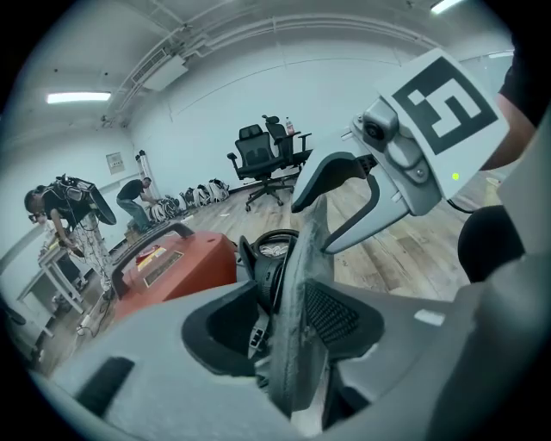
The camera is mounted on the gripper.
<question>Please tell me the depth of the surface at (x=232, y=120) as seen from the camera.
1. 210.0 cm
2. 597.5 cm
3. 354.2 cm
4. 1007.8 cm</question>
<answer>1. 210.0 cm</answer>
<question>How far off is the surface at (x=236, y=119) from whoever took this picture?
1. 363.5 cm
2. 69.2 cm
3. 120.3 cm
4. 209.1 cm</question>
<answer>4. 209.1 cm</answer>
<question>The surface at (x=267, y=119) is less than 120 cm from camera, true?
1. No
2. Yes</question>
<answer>1. No</answer>
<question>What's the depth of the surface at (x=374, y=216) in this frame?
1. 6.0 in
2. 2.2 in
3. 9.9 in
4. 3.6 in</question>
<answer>4. 3.6 in</answer>
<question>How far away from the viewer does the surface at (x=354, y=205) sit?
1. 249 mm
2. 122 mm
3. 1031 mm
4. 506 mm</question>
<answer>3. 1031 mm</answer>
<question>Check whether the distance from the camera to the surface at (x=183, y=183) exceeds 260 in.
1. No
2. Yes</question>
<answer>1. No</answer>
